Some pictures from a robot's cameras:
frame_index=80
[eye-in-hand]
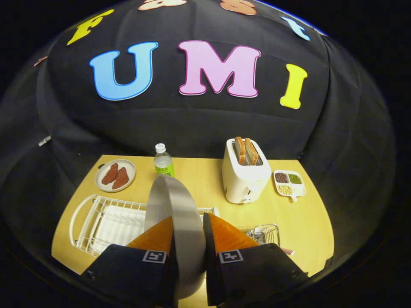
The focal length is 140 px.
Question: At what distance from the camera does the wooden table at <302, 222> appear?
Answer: 0.359 meters

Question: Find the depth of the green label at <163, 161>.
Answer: 0.410 meters

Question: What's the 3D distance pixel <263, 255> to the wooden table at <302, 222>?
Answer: 0.500 meters

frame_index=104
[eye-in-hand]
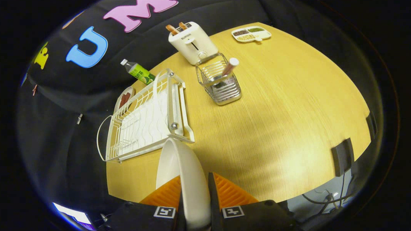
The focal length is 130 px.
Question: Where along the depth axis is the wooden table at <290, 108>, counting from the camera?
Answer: 0.222 meters

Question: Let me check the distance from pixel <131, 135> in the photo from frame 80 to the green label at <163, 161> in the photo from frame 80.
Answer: 0.359 meters

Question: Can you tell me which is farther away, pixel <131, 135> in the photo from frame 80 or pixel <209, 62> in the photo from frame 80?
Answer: pixel <131, 135> in the photo from frame 80

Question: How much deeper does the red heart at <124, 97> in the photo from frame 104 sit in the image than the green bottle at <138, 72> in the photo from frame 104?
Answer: 0.165 meters

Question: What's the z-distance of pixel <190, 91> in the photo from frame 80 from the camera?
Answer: 0.533 meters

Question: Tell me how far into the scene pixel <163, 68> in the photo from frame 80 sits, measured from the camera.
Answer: 0.453 meters

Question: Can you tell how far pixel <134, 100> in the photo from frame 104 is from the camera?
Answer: 0.577 meters

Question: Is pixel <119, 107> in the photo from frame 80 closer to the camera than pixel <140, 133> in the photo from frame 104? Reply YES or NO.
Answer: NO

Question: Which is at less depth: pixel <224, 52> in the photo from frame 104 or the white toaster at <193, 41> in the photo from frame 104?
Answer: the white toaster at <193, 41> in the photo from frame 104

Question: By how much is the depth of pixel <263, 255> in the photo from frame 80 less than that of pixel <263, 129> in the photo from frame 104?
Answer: 0.180 meters

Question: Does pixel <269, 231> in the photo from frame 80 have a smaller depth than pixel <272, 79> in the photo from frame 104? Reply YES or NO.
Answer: NO

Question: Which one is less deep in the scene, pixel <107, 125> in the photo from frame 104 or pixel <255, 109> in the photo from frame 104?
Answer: pixel <255, 109> in the photo from frame 104

